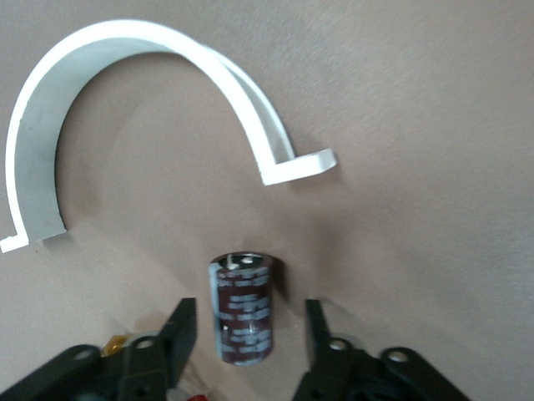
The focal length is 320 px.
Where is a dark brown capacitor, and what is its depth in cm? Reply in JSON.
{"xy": [244, 314], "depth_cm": 14.7}
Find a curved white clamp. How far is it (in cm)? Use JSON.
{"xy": [93, 54], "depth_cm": 16.0}
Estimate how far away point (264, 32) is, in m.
0.145
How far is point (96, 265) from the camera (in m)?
0.203
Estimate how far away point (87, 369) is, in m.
0.101
